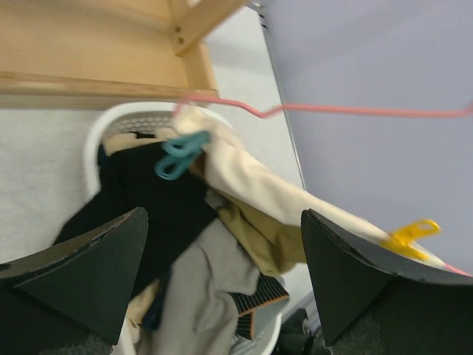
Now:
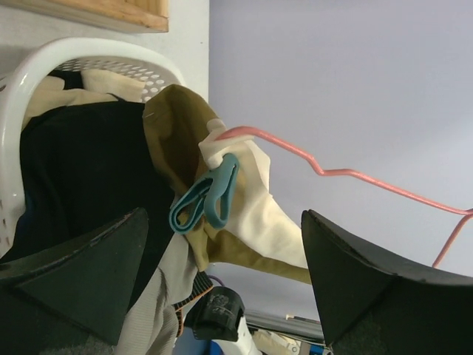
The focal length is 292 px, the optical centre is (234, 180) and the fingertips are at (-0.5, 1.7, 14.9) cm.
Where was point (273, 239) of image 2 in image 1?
[271, 196]
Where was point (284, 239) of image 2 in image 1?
[284, 197]
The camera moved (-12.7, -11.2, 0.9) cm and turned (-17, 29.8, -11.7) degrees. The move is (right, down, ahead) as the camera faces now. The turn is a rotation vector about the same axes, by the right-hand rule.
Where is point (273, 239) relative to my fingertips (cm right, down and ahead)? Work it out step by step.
In image 1: (271, 196)
Lens distortion: small
Without the rotation = (271, 196) rotated by (17, -29.8, 11.7) degrees = (117, 95)
Shift in x = 117 - 273 = -156 px
Pixels from centre = 117 - 234 = -117 px
Depth = (focal length * move right - pixels from centre * move ahead) / shift = (292 * (-12.7) - (-117) * 0.9) / (-156) = (-3708.4 - (-105.3)) / (-156) = -3603.1 / (-156) = 23.1 cm
Right of the camera = (x - centre x) * depth / focal length = (273 - 234) * 23.1 / 292 = 3.1 cm
Down from the camera = (y - centre y) * depth / focal length = (239 - 180) * 23.1 / 292 = 4.7 cm
Offset = (right, down, depth) - fingertips = (3.1, 4.7, 23.1) - (-0.5, 1.7, 14.9) = (3.6, 3.0, 8.2) cm
Between the fingers? no
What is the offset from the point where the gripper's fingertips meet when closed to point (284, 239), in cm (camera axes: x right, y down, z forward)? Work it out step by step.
In image 1: (284, 197)
Lens distortion: small
Without the rotation = (284, 197) rotated by (17, -29.8, 11.7) degrees = (131, 100)
Shift in x = 131 - 284 = -153 px
Pixels from centre = 131 - 234 = -103 px
Depth = (focal length * move right - pixels from centre * move ahead) / shift = (292 * (-12.7) - (-103) * 0.9) / (-153) = (-3708.4 - (-92.7)) / (-153) = -3615.7 / (-153) = 23.6 cm
Right of the camera = (x - centre x) * depth / focal length = (284 - 234) * 23.6 / 292 = 4.0 cm
Down from the camera = (y - centre y) * depth / focal length = (239 - 180) * 23.6 / 292 = 4.8 cm
Offset = (right, down, depth) - fingertips = (4.0, 4.8, 23.6) - (-0.5, 1.7, 14.9) = (4.5, 3.1, 8.7) cm
Between the fingers? no
